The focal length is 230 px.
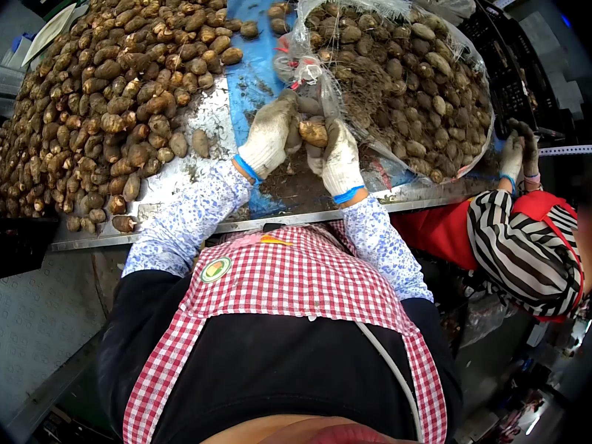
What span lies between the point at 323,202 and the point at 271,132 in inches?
8.68

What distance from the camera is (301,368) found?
0.466 ft

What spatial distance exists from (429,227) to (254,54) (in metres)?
0.71

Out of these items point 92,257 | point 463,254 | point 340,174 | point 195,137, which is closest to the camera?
point 340,174

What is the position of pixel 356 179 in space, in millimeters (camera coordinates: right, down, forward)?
(91, -64, 333)

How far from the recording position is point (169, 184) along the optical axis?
0.45m

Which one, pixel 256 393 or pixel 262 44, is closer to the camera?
pixel 256 393

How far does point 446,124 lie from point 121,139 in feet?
2.48

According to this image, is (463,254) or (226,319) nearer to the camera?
(226,319)

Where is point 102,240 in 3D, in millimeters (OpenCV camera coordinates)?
(-468, 46, 406)

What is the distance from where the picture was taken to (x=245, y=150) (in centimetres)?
30.9

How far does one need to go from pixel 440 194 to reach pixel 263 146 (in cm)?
51.1

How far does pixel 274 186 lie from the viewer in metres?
0.48

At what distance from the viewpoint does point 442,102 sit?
39.1cm

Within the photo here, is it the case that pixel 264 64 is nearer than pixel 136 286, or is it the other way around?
pixel 136 286

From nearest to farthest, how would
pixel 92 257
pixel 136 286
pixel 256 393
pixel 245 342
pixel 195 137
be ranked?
1. pixel 256 393
2. pixel 245 342
3. pixel 136 286
4. pixel 195 137
5. pixel 92 257

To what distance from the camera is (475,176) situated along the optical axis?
564 mm

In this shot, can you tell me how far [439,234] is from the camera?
595 mm

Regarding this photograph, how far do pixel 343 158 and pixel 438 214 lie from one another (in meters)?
0.49

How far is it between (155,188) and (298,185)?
325 millimetres

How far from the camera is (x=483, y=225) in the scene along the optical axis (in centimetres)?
39.4

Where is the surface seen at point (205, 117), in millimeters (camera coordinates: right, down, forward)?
(-203, -239, 450)

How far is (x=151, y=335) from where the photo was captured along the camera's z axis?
0.14 m
